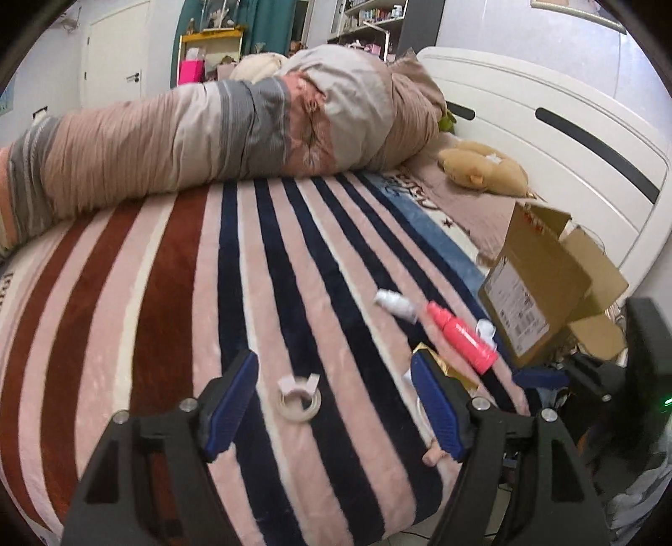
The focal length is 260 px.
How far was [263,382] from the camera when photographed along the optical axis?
0.229m

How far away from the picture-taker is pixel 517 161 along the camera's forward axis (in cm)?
67.9

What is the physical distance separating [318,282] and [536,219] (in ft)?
0.963

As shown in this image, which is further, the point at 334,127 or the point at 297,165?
the point at 297,165

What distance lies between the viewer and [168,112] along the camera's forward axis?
0.340 m

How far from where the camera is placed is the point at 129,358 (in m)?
0.205

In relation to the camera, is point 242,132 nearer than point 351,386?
No

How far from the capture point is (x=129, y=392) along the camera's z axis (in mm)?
180

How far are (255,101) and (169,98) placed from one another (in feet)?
0.627

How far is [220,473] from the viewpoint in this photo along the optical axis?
0.514 feet

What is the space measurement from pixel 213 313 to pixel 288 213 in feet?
0.843

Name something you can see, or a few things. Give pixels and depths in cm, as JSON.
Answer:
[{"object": "rolled quilt", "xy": [219, 126], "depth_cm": 39.9}]

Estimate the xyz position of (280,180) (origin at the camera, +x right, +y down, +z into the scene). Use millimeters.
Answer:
(-129, -247, 568)

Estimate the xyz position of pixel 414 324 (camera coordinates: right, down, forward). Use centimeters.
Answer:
(10.1, 5.0, 31.4)

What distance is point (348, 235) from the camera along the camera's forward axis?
0.436 meters

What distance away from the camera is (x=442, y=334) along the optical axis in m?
0.309

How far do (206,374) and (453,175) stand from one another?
62.6cm

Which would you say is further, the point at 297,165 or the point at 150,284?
the point at 297,165
